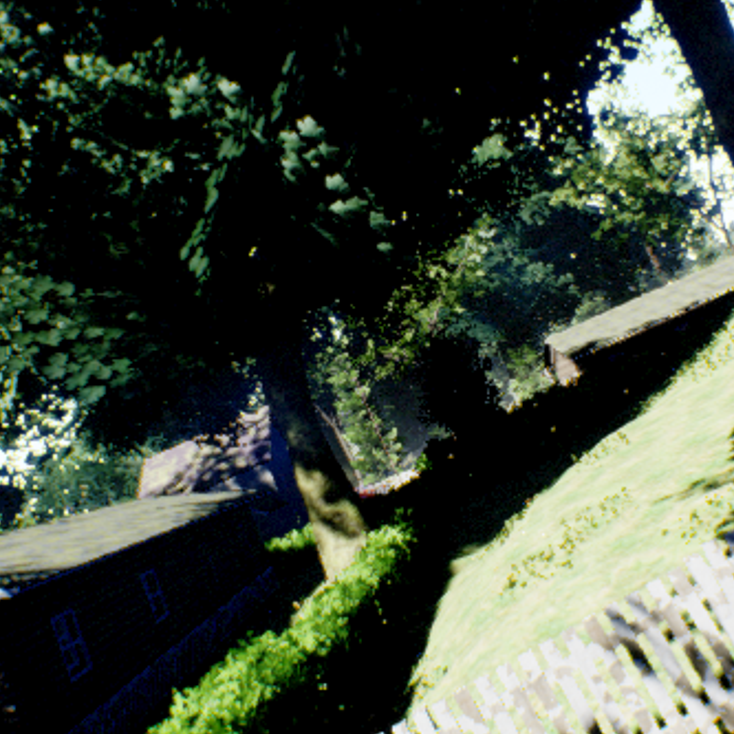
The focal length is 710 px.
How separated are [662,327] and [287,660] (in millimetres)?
44349

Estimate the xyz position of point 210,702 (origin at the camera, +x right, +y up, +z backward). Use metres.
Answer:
(-1.89, -4.08, -9.00)

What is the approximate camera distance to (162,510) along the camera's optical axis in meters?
29.8

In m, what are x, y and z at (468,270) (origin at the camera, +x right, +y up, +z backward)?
(9.93, 9.53, -67.55)

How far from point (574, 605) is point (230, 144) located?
1010cm

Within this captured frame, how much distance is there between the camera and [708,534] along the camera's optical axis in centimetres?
904

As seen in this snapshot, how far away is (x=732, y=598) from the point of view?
5498 millimetres

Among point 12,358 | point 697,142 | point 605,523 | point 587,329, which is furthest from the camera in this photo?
point 697,142

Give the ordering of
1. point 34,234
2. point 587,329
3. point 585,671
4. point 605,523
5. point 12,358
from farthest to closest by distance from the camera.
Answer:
1. point 587,329
2. point 34,234
3. point 12,358
4. point 605,523
5. point 585,671

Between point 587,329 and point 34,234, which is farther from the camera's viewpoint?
point 587,329

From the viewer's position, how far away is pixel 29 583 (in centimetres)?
1567

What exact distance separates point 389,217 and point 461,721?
15828mm

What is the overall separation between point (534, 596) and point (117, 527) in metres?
17.9

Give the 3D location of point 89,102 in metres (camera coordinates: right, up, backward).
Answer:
(-5.78, 5.56, -14.84)

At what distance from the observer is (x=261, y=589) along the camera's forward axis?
117 feet

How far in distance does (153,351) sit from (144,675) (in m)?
9.39

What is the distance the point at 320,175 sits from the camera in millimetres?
15017

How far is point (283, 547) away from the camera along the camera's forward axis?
40.2 m

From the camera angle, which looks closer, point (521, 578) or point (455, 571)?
point (521, 578)

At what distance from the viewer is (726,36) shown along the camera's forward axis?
19.1m

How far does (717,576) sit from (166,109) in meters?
13.8

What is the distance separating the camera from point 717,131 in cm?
1996

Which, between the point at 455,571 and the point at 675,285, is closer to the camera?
the point at 455,571
